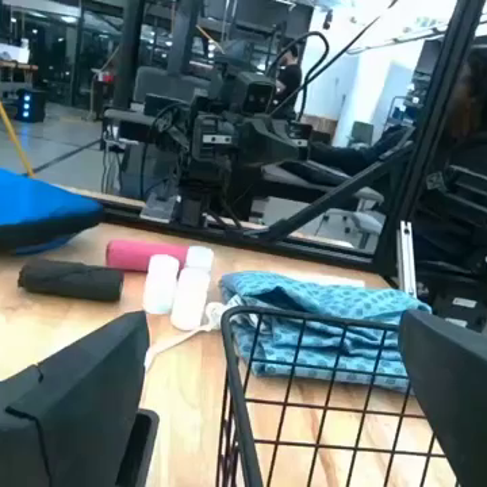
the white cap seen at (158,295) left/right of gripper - left
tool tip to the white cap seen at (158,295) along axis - 33.5 cm
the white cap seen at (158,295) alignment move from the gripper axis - 9.6 cm to the left, 15.7 cm down
